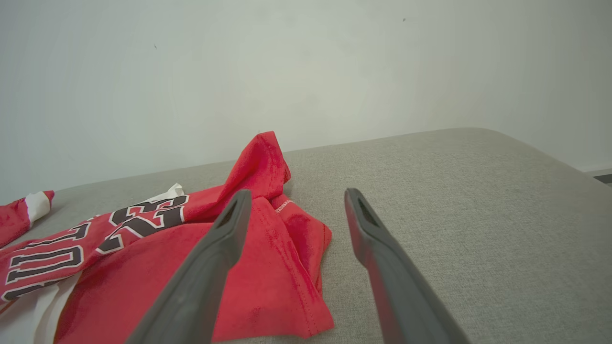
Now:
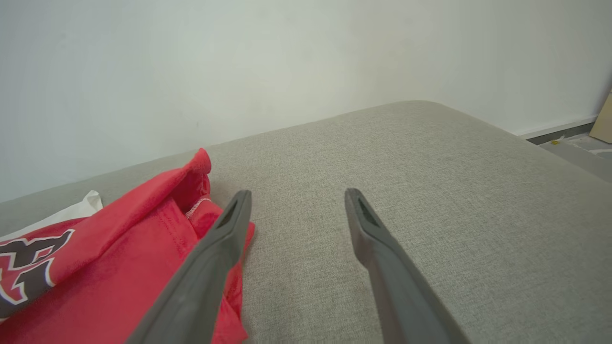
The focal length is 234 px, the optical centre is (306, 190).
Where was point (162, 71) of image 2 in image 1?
[236, 84]
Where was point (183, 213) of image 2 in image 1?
[274, 209]
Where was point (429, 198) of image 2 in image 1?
[499, 227]
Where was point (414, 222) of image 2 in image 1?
[484, 248]
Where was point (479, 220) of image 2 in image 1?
[551, 254]
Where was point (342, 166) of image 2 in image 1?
[407, 186]
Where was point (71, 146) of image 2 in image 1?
[148, 141]
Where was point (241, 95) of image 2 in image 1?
[302, 109]
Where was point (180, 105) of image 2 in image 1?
[247, 115]
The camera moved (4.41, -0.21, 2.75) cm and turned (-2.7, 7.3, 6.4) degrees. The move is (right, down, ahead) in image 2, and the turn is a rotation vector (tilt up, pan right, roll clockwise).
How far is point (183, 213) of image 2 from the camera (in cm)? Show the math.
Same point in image 1: (274, 209)
Lens distortion: small
Corrected for the turn = (274, 209) rotated by (2.7, -7.3, -6.4) degrees = (245, 203)
Parallax in x = 245 - 183 = 62 px
Pixels from centre = 245 - 306 = -61 px
Depth = (focal length * move right - pixels from centre * move ahead) / parallax = (234 * 4.41 - (-61) * 2.75) / 62 = (1031.94 - (-167.75)) / 62 = 1199.69 / 62 = 19.3 cm
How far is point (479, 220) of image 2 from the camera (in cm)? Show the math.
Same point in image 1: (551, 254)
Lens distortion: too large to triangulate
Depth by eye: about 18.8 cm
